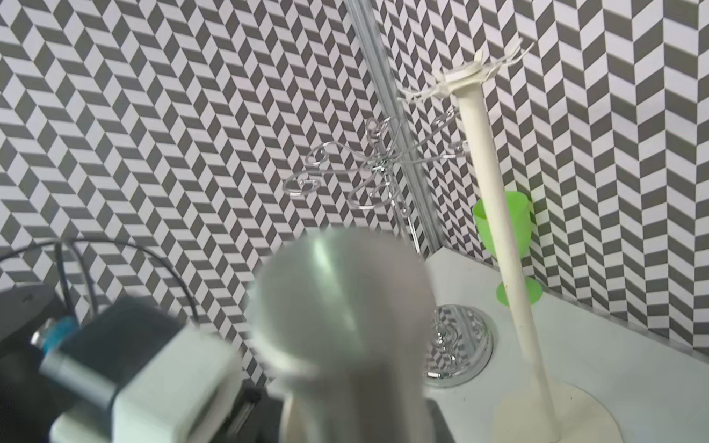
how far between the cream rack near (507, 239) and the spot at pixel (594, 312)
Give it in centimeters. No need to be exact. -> Around 35 cm, point to point.
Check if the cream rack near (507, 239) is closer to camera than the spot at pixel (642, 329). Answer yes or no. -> yes
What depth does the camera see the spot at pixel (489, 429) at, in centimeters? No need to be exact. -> Somewhere near 46 cm.
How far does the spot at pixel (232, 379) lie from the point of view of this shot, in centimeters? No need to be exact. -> Around 12 cm.
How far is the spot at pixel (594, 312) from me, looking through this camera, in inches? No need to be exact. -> Around 22 in.
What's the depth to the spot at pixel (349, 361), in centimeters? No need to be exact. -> 6 cm or so.
